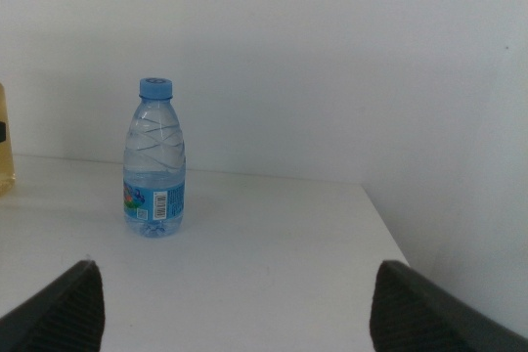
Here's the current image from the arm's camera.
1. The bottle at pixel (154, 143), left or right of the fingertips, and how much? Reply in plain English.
I need to move sideways to line up with the bottle at pixel (154, 143), and the move is 6.8 centimetres left.
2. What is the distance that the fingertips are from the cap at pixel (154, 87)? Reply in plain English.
The distance from the fingertips to the cap at pixel (154, 87) is 33.2 centimetres.
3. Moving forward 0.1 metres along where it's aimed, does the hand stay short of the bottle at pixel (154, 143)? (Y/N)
Y
